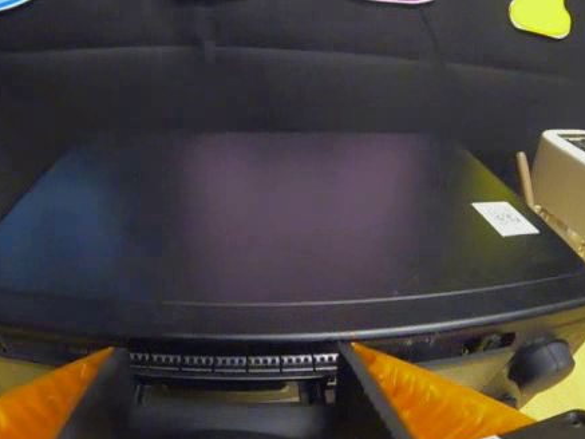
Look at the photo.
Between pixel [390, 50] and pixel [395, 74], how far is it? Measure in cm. 4.1 centimeters.
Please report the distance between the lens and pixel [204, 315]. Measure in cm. 16.4 centimeters.
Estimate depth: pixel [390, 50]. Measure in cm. 55.4 centimeters.
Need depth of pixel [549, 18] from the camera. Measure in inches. 22.0 inches.
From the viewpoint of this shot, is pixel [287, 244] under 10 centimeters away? No.
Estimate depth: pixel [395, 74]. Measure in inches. 22.7 inches.
